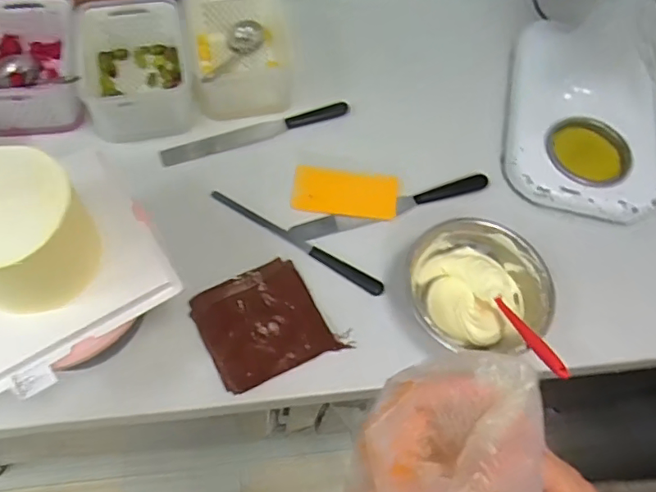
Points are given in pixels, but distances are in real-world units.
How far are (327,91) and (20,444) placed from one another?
1.103 m

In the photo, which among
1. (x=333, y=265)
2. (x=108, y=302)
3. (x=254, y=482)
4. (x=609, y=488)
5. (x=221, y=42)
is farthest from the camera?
(x=254, y=482)

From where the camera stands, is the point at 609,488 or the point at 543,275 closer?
the point at 543,275

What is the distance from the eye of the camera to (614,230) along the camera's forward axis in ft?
2.704

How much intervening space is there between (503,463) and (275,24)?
84.2cm

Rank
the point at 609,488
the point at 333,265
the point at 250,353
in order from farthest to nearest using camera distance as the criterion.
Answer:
the point at 609,488 > the point at 333,265 > the point at 250,353

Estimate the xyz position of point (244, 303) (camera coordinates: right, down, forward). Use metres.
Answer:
(-0.110, 0.076, 0.708)

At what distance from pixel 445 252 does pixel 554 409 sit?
840 millimetres

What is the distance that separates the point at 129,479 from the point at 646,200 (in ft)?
4.039

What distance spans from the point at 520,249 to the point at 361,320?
230 millimetres

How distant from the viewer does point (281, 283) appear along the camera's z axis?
73.4 cm

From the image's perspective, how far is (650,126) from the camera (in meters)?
0.871

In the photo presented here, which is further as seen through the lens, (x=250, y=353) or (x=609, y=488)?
(x=609, y=488)

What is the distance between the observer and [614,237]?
2.699 feet

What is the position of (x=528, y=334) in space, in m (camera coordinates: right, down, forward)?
(0.244, 0.108, 0.674)

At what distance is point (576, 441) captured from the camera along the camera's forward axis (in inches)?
54.01

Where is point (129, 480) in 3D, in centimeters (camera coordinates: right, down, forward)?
(-47.8, 56.7, 128.7)

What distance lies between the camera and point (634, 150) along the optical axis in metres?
0.874

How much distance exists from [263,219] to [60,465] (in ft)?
3.067

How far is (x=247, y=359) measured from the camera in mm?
674

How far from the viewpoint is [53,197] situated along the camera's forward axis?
49.4 centimetres

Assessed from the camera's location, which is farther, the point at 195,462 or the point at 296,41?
the point at 195,462

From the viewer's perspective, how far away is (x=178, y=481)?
128.9 centimetres
